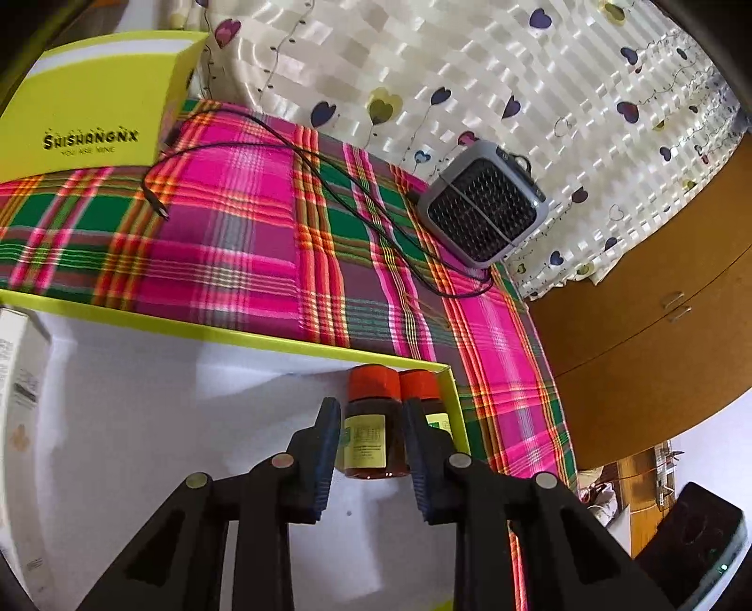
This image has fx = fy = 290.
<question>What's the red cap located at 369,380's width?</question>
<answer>1.7 cm.</answer>
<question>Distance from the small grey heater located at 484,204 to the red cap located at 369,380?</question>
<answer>23.9 cm.</answer>
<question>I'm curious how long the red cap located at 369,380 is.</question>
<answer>2.7 cm.</answer>
